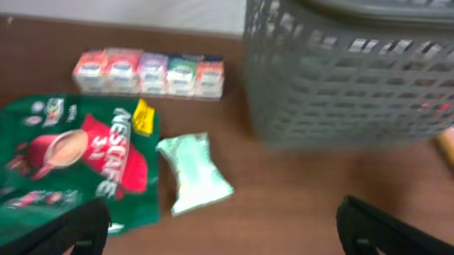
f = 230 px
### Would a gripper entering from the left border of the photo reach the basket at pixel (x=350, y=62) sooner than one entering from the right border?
No.

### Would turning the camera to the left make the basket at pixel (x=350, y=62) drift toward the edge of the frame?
Yes.

